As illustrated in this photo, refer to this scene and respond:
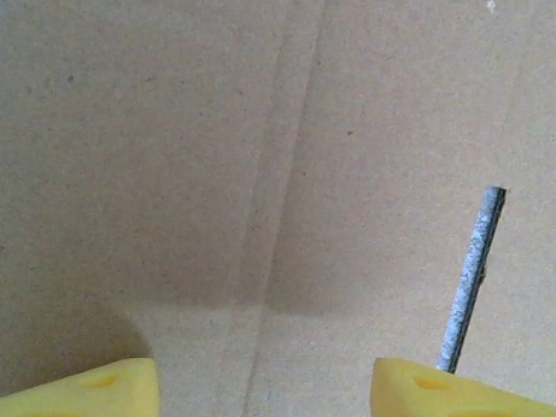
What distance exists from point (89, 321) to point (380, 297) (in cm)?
6.5

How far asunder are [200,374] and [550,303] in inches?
3.95

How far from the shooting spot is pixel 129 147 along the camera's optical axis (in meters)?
0.09

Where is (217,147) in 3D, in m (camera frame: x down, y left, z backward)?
(-0.012, 0.012, -0.092)

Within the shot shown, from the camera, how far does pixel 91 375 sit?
0.08m

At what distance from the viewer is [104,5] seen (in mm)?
79

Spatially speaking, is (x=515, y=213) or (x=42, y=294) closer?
(x=42, y=294)

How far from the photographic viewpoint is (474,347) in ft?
0.42

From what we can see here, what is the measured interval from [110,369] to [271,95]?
5.9 centimetres

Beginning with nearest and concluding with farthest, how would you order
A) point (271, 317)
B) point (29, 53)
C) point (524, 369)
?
point (29, 53) < point (271, 317) < point (524, 369)

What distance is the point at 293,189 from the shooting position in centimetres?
9.9

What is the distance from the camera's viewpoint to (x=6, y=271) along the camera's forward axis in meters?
0.08

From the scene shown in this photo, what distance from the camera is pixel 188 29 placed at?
0.09m

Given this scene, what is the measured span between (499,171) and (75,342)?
10.4 cm

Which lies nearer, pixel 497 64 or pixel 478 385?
pixel 478 385

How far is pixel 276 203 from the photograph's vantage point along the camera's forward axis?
0.10 metres

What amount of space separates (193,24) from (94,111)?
0.93 inches

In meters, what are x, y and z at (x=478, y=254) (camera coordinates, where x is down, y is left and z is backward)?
(0.012, -0.051, -0.122)

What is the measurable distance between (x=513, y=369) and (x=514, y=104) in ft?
0.25

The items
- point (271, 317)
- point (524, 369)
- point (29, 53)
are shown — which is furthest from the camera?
point (524, 369)

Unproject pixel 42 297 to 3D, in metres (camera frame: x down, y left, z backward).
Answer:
(0.017, 0.044, -0.086)

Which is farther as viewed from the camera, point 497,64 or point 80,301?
point 497,64

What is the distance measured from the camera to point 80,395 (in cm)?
7.3
